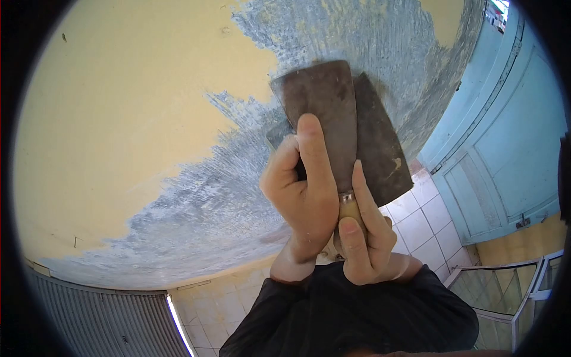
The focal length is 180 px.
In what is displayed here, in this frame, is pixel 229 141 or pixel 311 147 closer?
pixel 311 147

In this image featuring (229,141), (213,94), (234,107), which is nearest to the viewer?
(213,94)

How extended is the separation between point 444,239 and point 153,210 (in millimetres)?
1955

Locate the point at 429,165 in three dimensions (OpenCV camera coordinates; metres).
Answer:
(1.372, -0.134, 1.469)

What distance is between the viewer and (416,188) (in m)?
1.440

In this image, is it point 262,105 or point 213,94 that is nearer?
point 213,94

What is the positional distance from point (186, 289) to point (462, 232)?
289.0 cm

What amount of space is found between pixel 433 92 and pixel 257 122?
1.054 feet

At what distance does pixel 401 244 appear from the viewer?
4.240 ft

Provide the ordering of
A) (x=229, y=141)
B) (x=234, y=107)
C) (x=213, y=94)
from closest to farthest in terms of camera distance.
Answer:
(x=213, y=94) < (x=234, y=107) < (x=229, y=141)

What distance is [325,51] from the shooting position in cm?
13.0

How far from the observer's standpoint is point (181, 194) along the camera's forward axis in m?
0.221

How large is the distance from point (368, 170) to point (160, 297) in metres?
2.442

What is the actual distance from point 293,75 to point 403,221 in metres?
1.621

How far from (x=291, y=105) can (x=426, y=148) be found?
191.5 centimetres

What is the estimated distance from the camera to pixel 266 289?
31.5 centimetres

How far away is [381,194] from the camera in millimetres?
188

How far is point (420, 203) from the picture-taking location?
137.1 centimetres

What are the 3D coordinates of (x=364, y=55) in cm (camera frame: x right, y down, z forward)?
(7.2, -12.5, 14.3)

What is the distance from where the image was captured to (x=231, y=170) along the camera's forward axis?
0.226 metres

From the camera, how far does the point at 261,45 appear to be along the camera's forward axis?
108 millimetres

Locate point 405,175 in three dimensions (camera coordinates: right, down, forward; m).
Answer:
(0.127, -0.004, 0.178)
